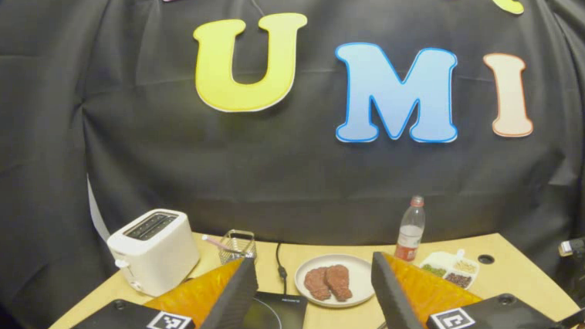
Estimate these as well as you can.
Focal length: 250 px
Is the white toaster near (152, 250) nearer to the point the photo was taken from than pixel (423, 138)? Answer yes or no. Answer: Yes
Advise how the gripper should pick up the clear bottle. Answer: Grasp it gently around the middle of its body and keep it upright, so the plastic isn't crushed.
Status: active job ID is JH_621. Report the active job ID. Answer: The active job ID is JH_621.
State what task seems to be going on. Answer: It looks like a robotic or hand-held gripper setup is being used for a food preparation task.
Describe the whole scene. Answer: A light wooden table stands in front of a black cloth backdrop decorated with large colourful letters. On the table are a white toaster, a glass container, a dark flat panel, a plate with two brown patty-like pieces, a clear bottle and a small dish of food. Two gripper-like parts with orange pads and black-and-white markers reach in from the bottom of the view.
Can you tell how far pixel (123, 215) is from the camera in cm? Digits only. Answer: 78.2
